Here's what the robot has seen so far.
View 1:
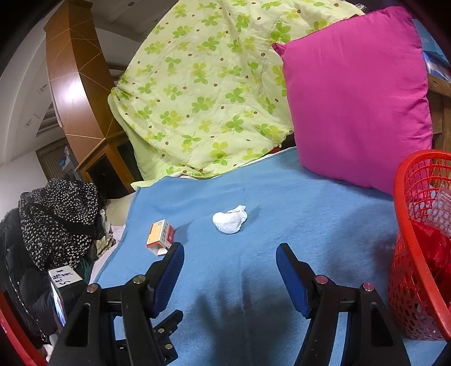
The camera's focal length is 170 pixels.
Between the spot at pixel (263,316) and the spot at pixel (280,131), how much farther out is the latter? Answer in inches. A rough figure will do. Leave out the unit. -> 22
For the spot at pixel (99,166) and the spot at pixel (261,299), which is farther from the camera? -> spot at pixel (99,166)
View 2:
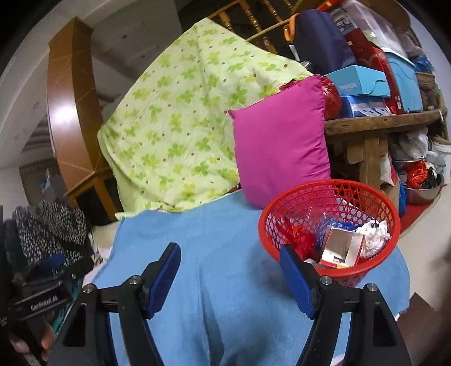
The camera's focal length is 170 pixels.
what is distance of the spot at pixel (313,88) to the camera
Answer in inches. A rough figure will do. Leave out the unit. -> 12
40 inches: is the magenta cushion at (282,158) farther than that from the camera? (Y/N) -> N
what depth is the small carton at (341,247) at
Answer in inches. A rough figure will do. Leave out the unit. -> 7
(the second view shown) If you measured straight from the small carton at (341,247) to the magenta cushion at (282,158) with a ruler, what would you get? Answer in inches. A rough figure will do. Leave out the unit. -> 12
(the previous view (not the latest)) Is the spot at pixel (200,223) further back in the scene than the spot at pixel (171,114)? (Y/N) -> N
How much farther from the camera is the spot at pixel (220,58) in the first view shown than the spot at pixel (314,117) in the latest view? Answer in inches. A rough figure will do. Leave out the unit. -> 15
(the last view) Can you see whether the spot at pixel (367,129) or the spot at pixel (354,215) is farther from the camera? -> spot at pixel (367,129)
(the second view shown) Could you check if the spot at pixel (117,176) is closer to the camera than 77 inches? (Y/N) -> Y
